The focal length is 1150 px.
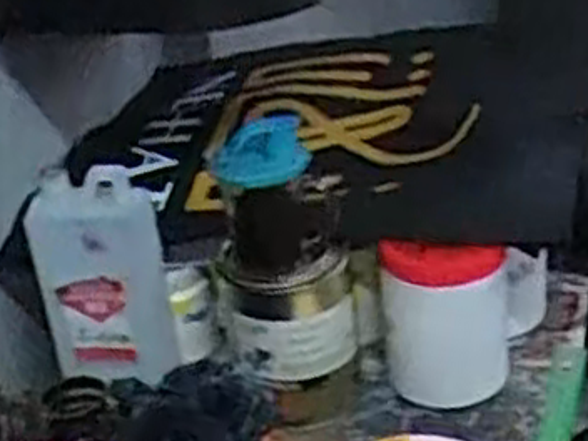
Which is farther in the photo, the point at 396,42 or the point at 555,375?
the point at 396,42

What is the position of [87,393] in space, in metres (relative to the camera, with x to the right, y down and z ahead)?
(-0.162, 0.136, 0.898)

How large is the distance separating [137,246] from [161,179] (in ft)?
0.366

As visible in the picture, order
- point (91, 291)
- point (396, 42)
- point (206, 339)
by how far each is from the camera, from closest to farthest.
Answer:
point (91, 291), point (206, 339), point (396, 42)

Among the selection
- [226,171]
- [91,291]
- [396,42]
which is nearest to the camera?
[226,171]

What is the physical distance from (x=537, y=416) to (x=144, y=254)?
1.154 ft

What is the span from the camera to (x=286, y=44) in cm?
120.1

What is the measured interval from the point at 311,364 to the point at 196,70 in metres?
0.439

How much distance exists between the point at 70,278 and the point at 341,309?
0.227 m

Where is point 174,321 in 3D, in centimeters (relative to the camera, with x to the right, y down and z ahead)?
(-10.8, 9.1, 103.4)

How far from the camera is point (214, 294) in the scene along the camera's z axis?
40.96 inches

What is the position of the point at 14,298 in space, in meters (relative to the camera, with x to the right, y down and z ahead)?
(-0.268, 0.074, 1.089)

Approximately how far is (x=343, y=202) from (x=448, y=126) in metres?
0.159

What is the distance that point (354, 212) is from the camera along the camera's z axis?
105.5 cm

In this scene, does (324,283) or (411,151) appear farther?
(411,151)

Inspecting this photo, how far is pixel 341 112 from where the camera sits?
1156 millimetres

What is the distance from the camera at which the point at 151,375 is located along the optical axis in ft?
3.275

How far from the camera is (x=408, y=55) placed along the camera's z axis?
1187mm

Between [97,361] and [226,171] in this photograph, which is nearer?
[226,171]

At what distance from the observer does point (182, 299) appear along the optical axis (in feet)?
3.413

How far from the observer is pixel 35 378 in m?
1.112

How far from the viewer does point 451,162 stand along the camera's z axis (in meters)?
1.096

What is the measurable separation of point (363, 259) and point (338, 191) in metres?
0.079
